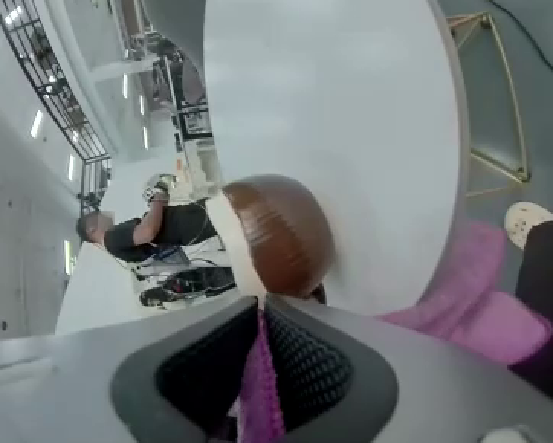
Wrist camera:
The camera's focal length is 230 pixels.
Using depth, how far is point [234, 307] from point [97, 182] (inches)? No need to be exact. about 243 in
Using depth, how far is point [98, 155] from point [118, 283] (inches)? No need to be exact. about 151 in
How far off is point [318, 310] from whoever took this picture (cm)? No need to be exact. about 10 cm
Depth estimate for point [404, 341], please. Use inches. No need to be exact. about 3 in
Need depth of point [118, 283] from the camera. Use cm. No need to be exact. about 273 cm
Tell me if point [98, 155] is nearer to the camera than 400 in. yes
